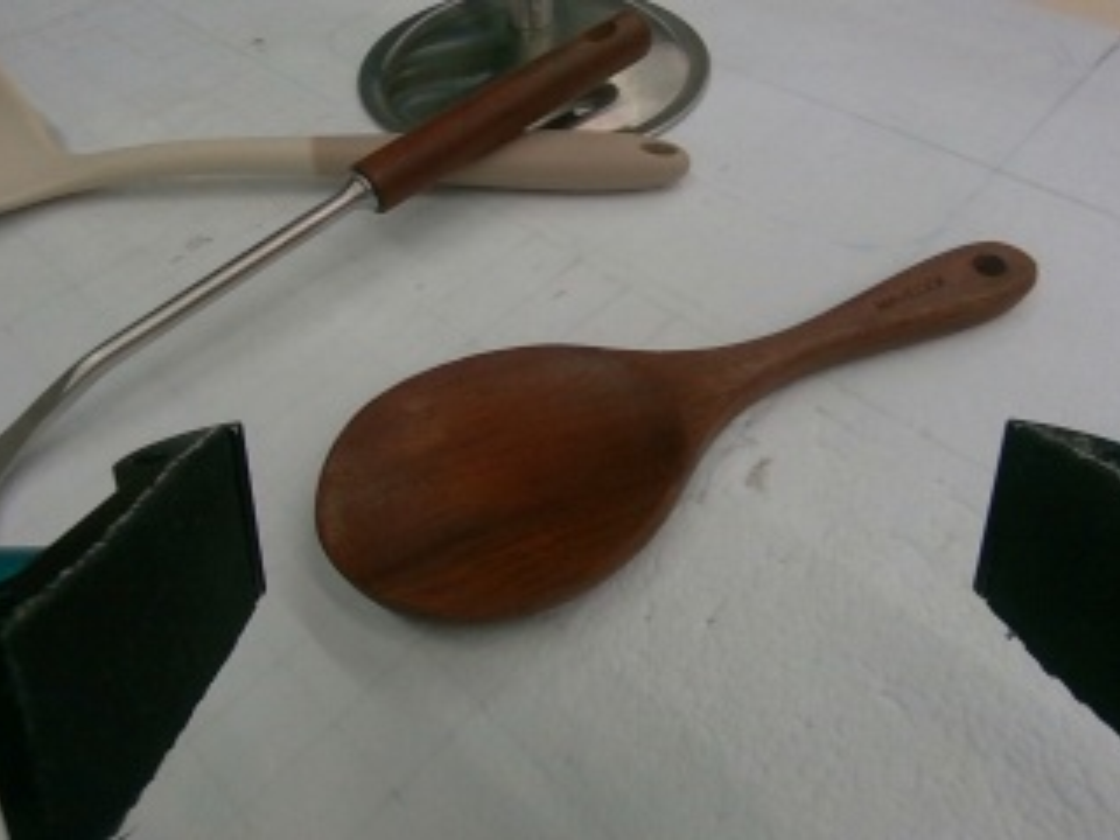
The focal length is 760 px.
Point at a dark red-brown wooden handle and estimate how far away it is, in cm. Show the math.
Location: (488, 120)
Opposite edges: (492, 81), (522, 132)
Span in pixels = √((522 - 492)² + (132 - 81)²) = 59 px
Real span ≈ 1.9 cm
Depth = focal length · real span / span in pixels = 760 · 1.9 / 59 = 24.5 cm
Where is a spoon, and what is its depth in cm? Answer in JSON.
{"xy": [505, 470], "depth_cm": 18.6}
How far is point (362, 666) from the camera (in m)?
0.17
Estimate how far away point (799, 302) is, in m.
0.23
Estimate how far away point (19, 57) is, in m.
0.35
